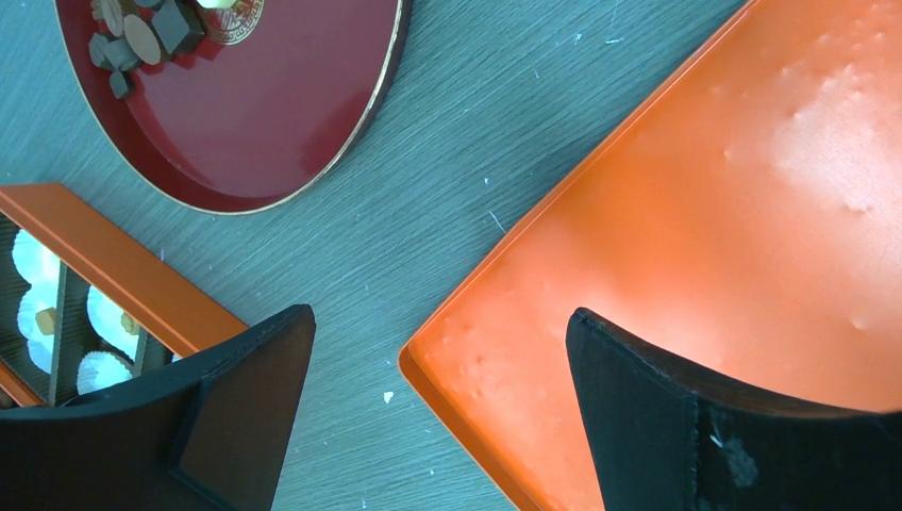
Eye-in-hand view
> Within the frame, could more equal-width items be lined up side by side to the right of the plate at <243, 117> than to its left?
yes
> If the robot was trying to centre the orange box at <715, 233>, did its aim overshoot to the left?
yes
